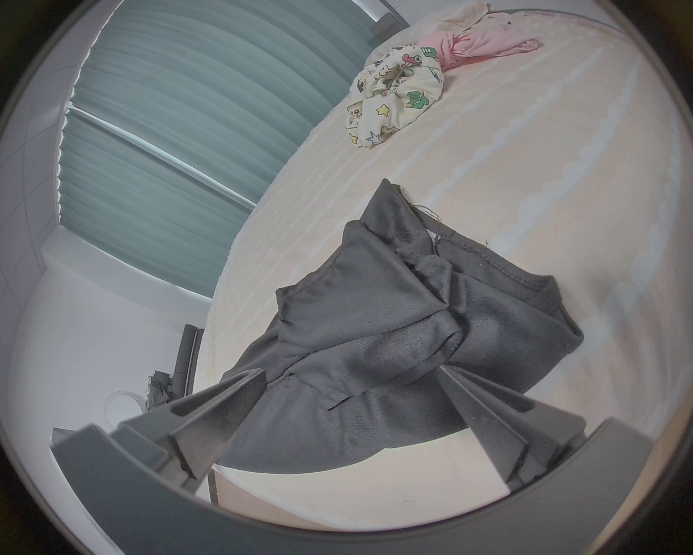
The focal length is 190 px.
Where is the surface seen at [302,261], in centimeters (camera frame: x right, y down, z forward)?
(-6.7, -2.6, 28.6)

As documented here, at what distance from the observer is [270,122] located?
1103 mm

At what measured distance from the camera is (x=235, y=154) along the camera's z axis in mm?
1188

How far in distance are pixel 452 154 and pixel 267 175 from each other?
162.0cm

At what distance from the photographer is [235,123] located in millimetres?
1034

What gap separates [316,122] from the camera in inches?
46.68

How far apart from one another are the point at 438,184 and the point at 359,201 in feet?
0.358

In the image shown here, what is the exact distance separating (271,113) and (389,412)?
1.728 metres

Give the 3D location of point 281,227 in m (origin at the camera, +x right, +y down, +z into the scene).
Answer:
(-0.164, -0.128, 0.453)

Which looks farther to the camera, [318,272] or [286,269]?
[286,269]

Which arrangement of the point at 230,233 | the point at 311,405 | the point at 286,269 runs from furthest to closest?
the point at 230,233 > the point at 286,269 > the point at 311,405

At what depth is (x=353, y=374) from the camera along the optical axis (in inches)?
4.82

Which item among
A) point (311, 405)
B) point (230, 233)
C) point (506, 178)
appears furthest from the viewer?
point (230, 233)

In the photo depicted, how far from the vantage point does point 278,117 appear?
1.095m

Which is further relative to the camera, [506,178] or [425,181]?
[425,181]

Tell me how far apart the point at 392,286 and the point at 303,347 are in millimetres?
101

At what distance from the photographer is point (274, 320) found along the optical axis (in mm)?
259

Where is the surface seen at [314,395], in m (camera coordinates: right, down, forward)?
(-0.028, 0.103, 0.147)

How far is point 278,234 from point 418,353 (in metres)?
0.436

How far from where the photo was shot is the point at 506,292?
0.278ft

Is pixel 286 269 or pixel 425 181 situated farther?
pixel 286 269

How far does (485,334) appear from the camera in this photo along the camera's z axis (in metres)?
0.082

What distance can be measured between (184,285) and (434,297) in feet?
8.953
